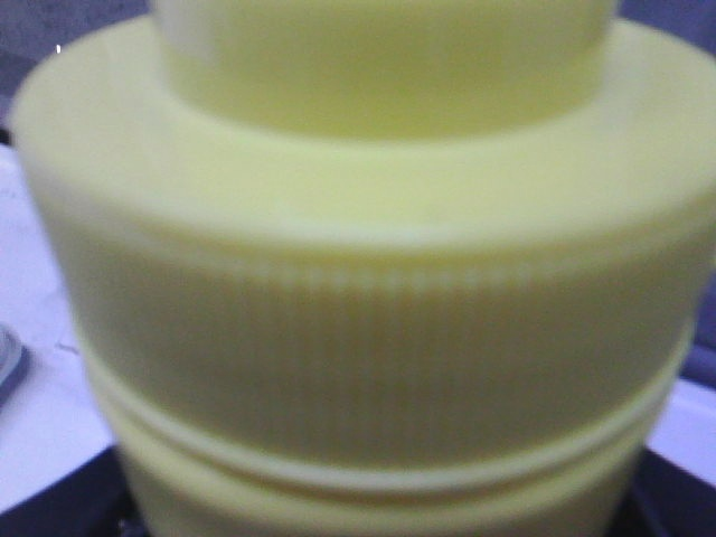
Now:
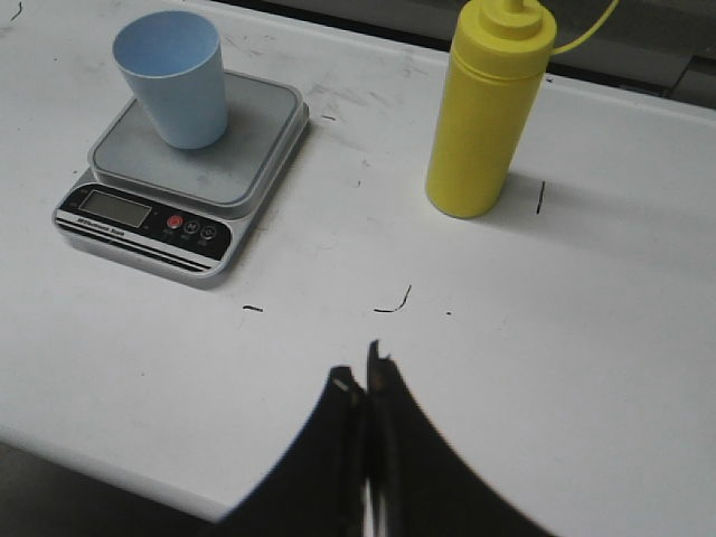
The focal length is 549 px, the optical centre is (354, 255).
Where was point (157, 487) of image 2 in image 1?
out of view
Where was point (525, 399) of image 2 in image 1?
out of view
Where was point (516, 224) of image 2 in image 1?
out of view
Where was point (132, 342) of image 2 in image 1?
out of view
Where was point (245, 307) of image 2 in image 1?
out of view
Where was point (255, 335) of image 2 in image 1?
out of view
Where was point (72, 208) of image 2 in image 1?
out of view
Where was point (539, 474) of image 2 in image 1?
out of view
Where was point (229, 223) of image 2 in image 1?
out of view
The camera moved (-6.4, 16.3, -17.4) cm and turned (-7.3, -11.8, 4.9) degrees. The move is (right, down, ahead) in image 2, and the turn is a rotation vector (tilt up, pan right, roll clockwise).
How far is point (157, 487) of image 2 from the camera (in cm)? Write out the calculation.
In image 1: out of view, so can't triangulate
Depth: about 34.7 cm
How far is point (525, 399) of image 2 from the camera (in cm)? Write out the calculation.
In image 1: out of view, so can't triangulate
Depth: about 38.2 cm
